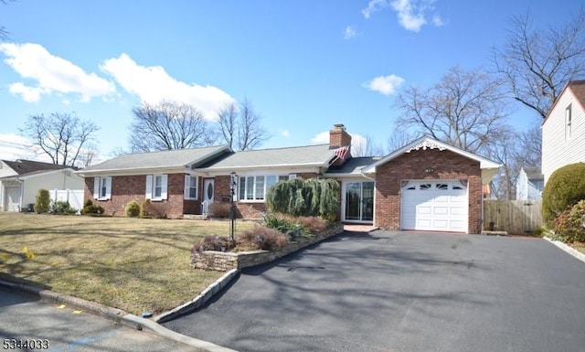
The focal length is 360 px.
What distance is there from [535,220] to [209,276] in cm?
1582

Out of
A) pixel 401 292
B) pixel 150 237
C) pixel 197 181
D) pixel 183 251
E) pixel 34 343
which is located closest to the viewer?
pixel 34 343

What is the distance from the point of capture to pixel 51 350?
4.52m

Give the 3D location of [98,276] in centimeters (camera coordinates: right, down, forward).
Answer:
(-405, 210, 746)

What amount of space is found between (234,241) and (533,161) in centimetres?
4221

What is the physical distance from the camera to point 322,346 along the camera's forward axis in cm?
473

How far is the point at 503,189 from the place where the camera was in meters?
45.8

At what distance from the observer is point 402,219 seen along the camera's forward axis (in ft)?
52.7

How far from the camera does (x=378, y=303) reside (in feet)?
20.4

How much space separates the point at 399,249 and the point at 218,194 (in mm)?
13268

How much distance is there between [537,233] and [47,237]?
19312 mm

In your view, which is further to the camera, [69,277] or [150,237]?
[150,237]

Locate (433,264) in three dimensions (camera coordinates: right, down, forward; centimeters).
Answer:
(348, 219, 880)

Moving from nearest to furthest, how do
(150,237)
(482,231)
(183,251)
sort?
(183,251), (150,237), (482,231)

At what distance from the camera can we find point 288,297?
21.9 feet

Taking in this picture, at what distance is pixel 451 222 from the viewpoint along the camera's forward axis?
15305mm

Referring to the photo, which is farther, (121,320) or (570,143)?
(570,143)

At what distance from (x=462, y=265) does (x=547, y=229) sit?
8336 millimetres

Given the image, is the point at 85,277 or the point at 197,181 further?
the point at 197,181

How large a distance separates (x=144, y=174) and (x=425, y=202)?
56.3 feet

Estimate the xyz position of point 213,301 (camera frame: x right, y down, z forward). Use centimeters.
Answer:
(-145, 229, 655)

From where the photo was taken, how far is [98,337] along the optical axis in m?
4.97

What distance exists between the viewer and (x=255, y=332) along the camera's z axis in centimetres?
525
